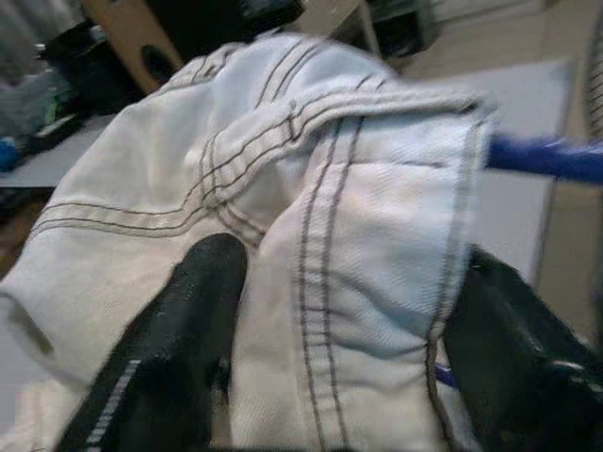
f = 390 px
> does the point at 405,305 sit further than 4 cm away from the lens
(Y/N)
Y.
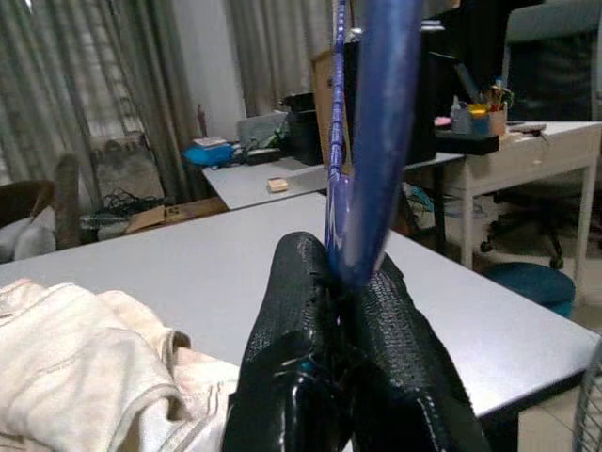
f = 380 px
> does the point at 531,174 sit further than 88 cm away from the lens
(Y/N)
Y.
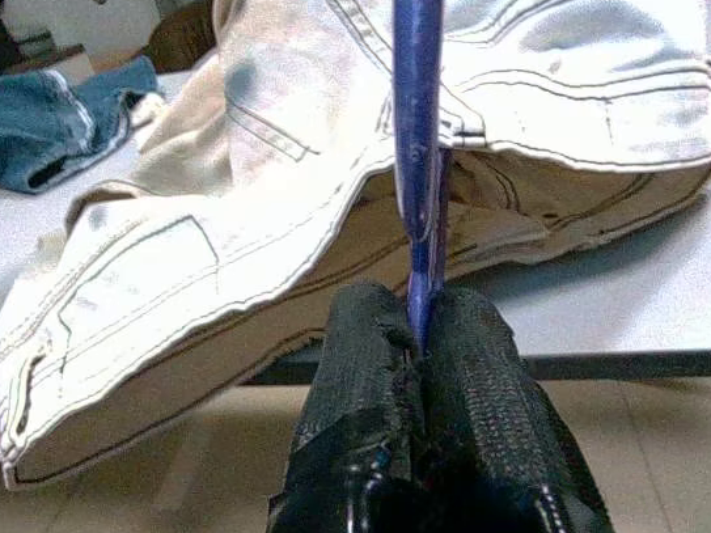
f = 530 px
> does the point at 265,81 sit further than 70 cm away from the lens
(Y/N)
N.
